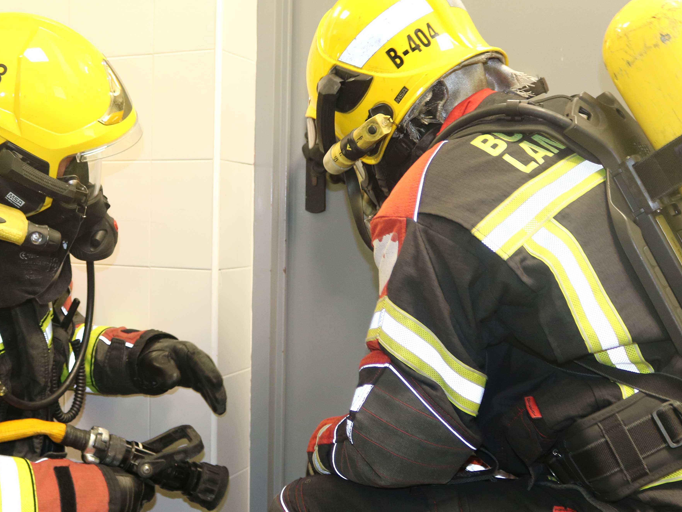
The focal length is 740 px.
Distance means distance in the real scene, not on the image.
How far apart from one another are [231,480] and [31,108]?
4.19 ft

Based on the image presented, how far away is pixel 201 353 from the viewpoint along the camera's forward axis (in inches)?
75.1

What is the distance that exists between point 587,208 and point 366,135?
1.67ft

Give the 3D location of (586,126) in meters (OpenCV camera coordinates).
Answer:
(0.40, -0.21, 1.26)

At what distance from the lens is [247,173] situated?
7.37 ft

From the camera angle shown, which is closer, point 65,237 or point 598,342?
point 598,342

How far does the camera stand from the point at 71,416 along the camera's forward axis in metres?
1.72

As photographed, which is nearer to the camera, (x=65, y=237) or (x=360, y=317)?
(x=65, y=237)

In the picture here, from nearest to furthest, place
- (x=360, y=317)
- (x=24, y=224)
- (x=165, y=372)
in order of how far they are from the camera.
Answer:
(x=24, y=224)
(x=165, y=372)
(x=360, y=317)

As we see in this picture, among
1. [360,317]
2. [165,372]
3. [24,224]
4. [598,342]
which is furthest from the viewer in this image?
[360,317]

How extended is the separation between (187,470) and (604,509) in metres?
0.95

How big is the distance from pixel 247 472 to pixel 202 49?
4.20 ft

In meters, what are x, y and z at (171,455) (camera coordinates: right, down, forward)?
(-0.40, 0.47, 1.71)

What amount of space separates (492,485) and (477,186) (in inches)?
21.0

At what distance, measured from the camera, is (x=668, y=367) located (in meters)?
1.23

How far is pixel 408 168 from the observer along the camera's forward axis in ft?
5.33

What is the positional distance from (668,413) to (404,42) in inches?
34.8

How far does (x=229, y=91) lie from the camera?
2.13m

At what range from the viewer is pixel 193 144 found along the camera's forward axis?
6.89 feet

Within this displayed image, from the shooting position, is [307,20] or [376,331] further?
[307,20]

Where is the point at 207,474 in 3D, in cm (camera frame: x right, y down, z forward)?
(-32, 53, 178)

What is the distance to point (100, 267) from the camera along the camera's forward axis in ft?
7.36

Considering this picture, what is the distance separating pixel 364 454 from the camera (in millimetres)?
1268
